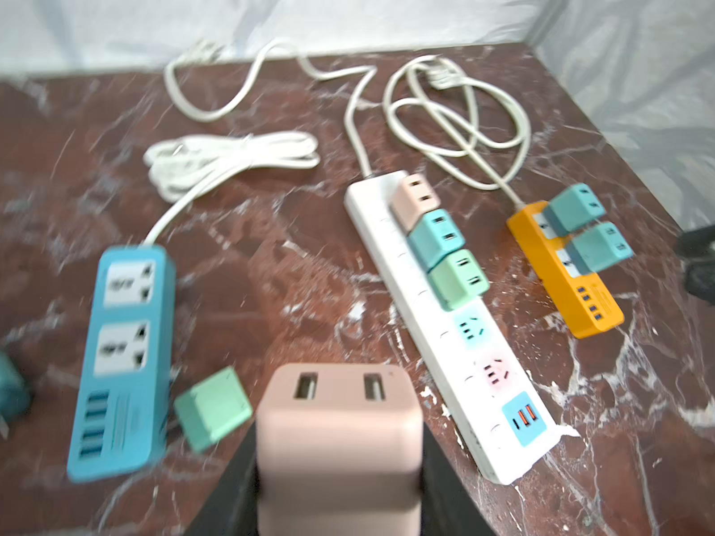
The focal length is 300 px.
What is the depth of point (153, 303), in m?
0.246
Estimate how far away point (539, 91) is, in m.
0.556
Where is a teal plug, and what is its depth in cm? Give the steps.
Pixel: (599, 248)
Edges: (588, 229), (607, 267)
Size in the image = √((607 − 588)² + (267 − 229)²) = 42 px
True size ≈ 4.4 cm
Depth = focal length × true size ÷ size in the image = 300 × 4.4 ÷ 42 = 31.4 cm
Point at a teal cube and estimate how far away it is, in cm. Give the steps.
Pixel: (211, 408)
Edges: (197, 383), (227, 434)
Size in the image = √((227 − 197)² + (434 − 383)²) = 59 px
True size ≈ 4.3 cm
Depth = focal length × true size ÷ size in the image = 300 × 4.3 ÷ 59 = 21.9 cm
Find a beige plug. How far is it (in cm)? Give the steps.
Pixel: (339, 416)
Edges: (257, 449), (422, 449)
Size in the image = 422 − 257 = 165 px
True size ≈ 4.0 cm
Depth = focal length × true size ÷ size in the image = 300 × 4.0 ÷ 165 = 7.3 cm
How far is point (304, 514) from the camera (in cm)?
7.5
